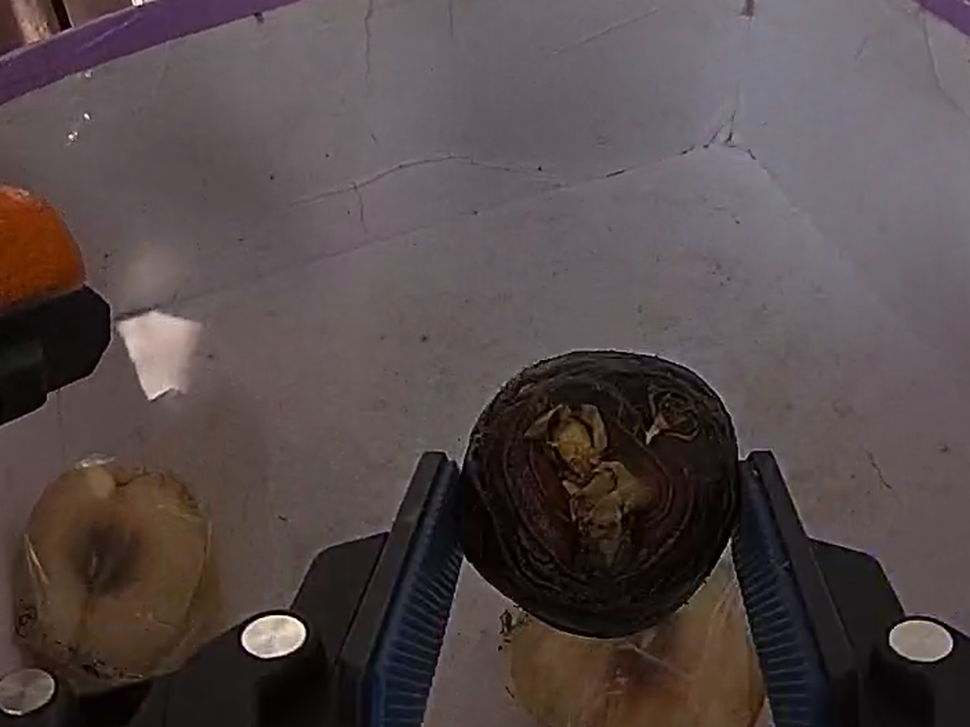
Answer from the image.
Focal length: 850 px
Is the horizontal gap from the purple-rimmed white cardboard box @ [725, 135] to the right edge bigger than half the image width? no
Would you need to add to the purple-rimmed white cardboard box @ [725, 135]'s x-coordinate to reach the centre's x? no
